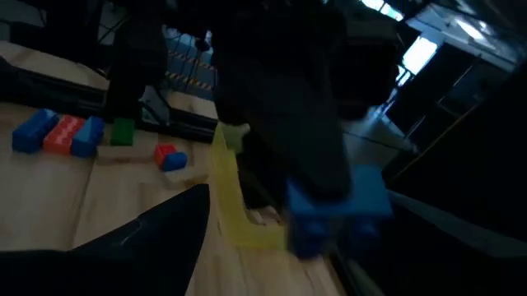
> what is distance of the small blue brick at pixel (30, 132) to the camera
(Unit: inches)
13.6 inches.
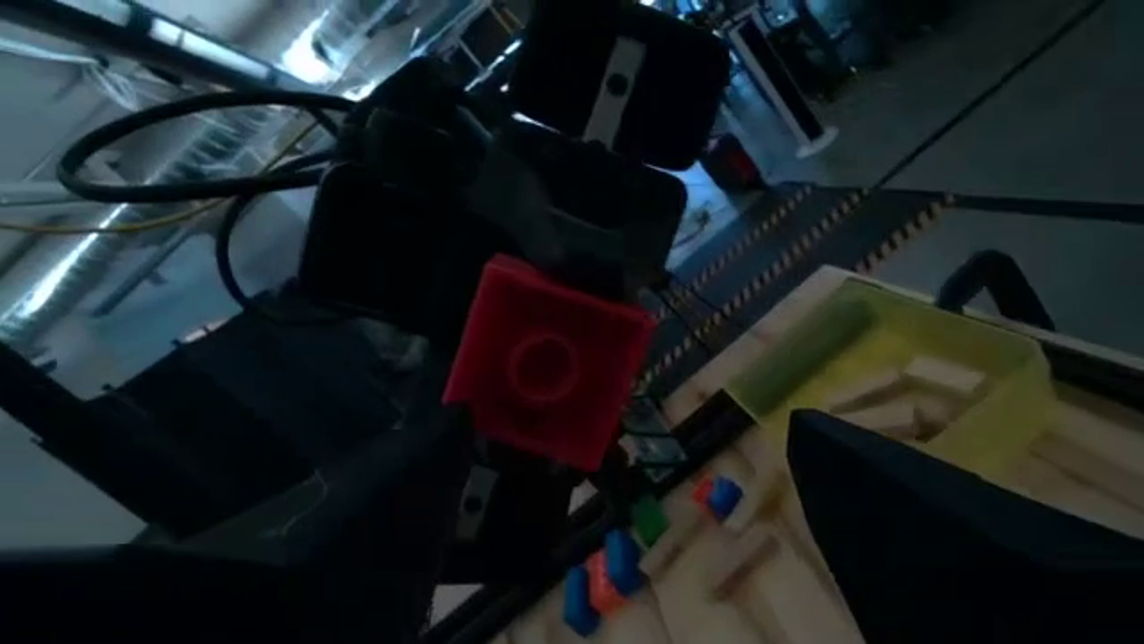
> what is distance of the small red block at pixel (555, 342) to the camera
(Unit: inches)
4.0 inches.
